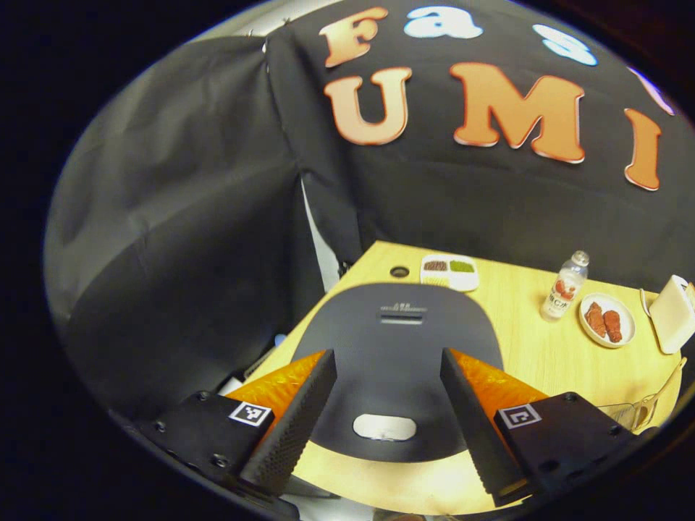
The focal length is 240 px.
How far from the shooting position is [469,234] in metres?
0.667

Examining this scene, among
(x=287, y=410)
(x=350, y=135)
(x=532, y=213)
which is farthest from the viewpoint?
(x=350, y=135)

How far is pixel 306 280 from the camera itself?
1.309 metres

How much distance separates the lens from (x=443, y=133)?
52.5 cm

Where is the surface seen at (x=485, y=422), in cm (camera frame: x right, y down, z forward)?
(5.1, 7.6, 5.8)

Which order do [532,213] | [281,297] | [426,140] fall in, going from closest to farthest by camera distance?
[532,213], [426,140], [281,297]

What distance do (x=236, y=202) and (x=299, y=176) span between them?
366 millimetres

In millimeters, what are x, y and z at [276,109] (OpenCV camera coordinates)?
(-350, -746, 784)

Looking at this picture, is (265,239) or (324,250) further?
(324,250)

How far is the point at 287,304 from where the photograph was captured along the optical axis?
120.5cm

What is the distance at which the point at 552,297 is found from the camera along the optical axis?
347 millimetres

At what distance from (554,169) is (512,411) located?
661 mm

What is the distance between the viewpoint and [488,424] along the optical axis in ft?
0.183

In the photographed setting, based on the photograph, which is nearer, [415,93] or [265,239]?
[415,93]

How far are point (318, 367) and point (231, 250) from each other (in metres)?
0.771

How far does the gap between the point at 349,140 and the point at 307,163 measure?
268 millimetres

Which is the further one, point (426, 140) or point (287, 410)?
point (426, 140)

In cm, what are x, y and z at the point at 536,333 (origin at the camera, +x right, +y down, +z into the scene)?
(39.6, 18.4, 34.9)

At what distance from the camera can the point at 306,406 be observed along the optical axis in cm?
9.0

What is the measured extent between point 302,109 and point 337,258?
890 mm

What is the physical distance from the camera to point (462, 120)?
46.1 cm

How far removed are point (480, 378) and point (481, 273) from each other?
0.576 m

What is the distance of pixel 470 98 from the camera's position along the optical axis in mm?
402
